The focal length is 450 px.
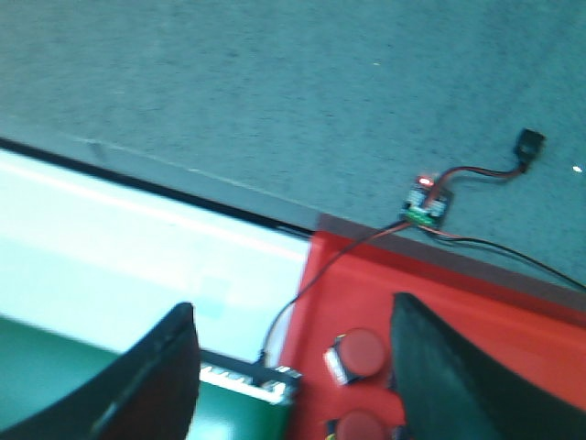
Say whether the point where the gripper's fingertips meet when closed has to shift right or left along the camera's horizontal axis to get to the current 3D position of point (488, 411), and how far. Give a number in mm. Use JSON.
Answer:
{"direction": "right", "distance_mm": 25}

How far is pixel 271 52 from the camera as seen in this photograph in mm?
471

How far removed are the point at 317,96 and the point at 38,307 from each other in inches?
13.26

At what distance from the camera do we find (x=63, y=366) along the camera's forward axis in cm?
35.0

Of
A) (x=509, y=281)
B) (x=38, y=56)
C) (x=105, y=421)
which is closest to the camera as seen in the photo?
(x=105, y=421)

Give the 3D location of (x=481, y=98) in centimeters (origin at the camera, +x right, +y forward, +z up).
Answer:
(19.5, 46.5, 11.3)

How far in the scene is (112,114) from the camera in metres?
0.42

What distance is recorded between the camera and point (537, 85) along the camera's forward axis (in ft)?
1.57

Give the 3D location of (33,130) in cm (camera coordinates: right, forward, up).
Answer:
(-23.6, 41.9, 7.3)

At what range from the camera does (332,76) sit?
46.3 cm

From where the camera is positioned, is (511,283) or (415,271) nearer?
(511,283)

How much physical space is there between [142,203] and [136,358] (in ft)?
1.40

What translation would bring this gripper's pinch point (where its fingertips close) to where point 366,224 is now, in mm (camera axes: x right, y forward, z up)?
(64, 276, 19)

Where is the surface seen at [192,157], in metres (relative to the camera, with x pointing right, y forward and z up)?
(-0.088, 0.409, 0.047)

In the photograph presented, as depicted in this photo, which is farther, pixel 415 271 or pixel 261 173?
pixel 415 271

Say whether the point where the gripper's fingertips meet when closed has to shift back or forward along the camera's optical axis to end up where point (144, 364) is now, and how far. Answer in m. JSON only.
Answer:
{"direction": "back", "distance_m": 0.034}

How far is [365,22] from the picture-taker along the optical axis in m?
0.50

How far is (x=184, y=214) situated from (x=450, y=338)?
1.397 feet

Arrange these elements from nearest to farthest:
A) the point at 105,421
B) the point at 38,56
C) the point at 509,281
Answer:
the point at 105,421, the point at 509,281, the point at 38,56

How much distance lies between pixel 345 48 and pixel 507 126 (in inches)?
7.21

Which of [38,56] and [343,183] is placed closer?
[343,183]

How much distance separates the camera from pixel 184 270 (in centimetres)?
46.0

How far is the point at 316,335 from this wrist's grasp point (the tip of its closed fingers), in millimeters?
336

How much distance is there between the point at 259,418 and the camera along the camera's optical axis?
343mm

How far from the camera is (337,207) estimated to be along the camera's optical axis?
1.304ft

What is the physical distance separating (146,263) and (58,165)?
0.515ft

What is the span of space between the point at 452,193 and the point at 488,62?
176 millimetres
